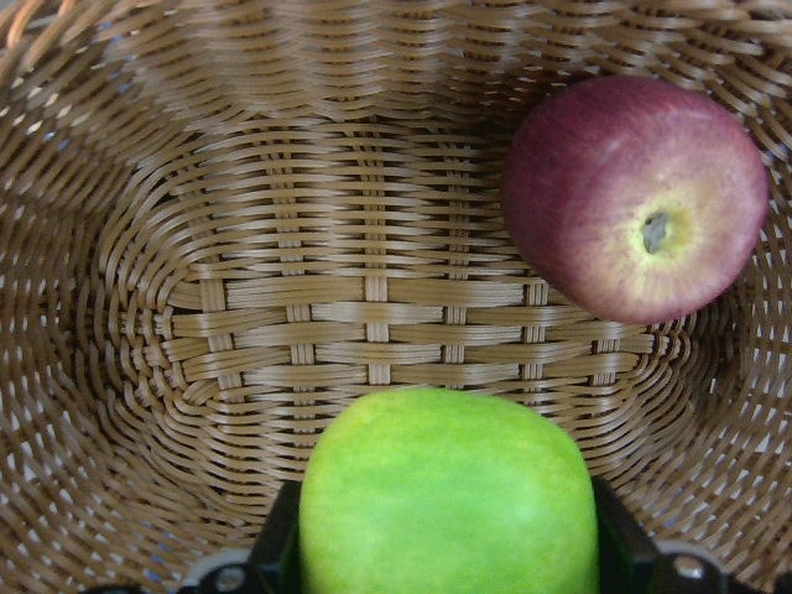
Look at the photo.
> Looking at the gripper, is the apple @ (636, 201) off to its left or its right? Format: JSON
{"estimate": "right"}
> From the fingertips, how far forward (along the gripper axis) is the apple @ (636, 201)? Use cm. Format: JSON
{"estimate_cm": 1.2}
